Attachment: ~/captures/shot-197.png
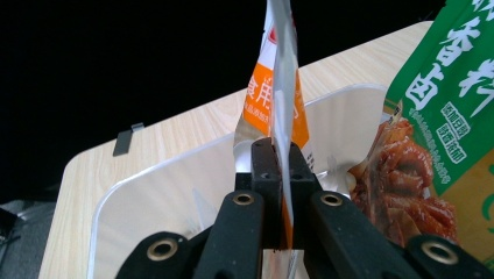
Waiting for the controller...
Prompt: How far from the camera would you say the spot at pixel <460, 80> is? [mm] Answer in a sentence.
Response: The estimated depth of the spot at pixel <460, 80> from the camera is 128 millimetres.

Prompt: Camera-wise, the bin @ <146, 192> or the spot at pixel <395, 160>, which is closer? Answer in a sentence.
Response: In the comparison between the bin @ <146, 192> and the spot at pixel <395, 160>, the closer to the camera is the spot at pixel <395, 160>.

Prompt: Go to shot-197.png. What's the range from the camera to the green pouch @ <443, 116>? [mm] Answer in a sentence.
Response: The green pouch @ <443, 116> sits 133 millimetres from the camera.

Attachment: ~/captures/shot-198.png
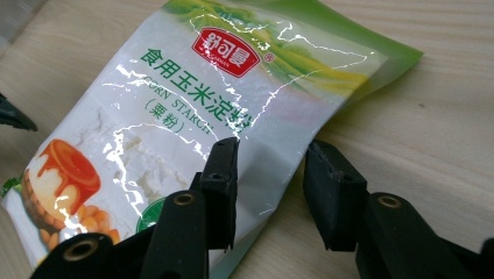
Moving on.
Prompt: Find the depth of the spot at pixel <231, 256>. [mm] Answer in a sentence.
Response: The depth at the spot at pixel <231, 256> is 102 millimetres.

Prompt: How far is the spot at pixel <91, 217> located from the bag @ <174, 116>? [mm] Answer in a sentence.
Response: The straight-line distance between the spot at pixel <91, 217> and the bag @ <174, 116> is 48 millimetres.

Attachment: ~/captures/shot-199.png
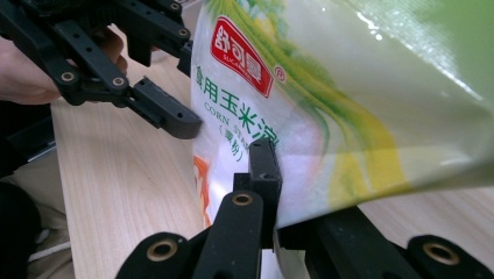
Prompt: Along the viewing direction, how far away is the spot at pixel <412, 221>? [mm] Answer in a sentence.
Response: From where the picture was taken, the spot at pixel <412, 221> is about 173 millimetres away.

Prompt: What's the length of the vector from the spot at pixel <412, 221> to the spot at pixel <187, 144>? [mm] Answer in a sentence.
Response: A straight line from the spot at pixel <412, 221> to the spot at pixel <187, 144> would be 197 millimetres long.

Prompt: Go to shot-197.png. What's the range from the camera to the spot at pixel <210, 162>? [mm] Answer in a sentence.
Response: The spot at pixel <210, 162> sits 204 millimetres from the camera.

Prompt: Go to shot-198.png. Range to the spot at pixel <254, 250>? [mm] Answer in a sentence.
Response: The distance between the camera and the spot at pixel <254, 250> comes out to 120 millimetres.

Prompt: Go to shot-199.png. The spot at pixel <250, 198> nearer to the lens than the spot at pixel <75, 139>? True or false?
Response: True.

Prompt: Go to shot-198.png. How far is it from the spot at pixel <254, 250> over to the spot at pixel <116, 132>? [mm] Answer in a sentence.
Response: The 3D distance between the spot at pixel <254, 250> and the spot at pixel <116, 132> comes to 82 millimetres.

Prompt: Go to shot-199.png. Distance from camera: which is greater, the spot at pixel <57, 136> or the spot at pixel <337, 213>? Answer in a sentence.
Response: Of the spot at pixel <57, 136> and the spot at pixel <337, 213>, the one farther from the camera is the spot at pixel <57, 136>.

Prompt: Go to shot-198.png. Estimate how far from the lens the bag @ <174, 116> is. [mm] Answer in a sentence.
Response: The z-distance from the camera to the bag @ <174, 116> is 107 millimetres.

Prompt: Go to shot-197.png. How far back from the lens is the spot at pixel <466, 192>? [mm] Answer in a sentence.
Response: The range from the camera to the spot at pixel <466, 192> is 108 millimetres.

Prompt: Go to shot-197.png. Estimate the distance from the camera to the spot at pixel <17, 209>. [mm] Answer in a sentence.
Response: The camera is separated from the spot at pixel <17, 209> by 1181 millimetres.

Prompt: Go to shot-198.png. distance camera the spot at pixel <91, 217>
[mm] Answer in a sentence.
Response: The distance between the lens and the spot at pixel <91, 217> is 88 millimetres.

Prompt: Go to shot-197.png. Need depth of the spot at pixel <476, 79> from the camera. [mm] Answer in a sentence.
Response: From the lens, the spot at pixel <476, 79> is about 119 millimetres away.

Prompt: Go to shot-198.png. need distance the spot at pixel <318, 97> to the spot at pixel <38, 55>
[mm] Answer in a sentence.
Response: The distance of the spot at pixel <318, 97> from the spot at pixel <38, 55> is about 340 millimetres.

